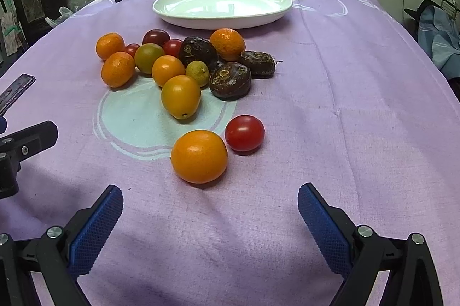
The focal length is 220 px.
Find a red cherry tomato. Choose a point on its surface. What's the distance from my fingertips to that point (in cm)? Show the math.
Where the fingertips would meet: at (213, 184), depth ≈ 12.9 cm
Red cherry tomato: at (244, 135), depth ≈ 16.0 cm
Forward = object depth - fingertip depth = 16.0 - 12.9 = 3.1 cm
Right of the fingertips ≈ 2.4 cm
Down from the fingertips ≈ -2.9 cm
Straight-line distance = sqrt(forward^2 + right^2 + down^2) = sqrt(3.1^2 + 2.4^2 + (-2.9)^2) = 4.9 cm
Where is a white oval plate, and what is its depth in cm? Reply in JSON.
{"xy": [211, 6], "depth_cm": 39.2}
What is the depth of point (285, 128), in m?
0.18
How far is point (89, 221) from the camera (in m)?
0.07
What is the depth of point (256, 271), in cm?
11.2
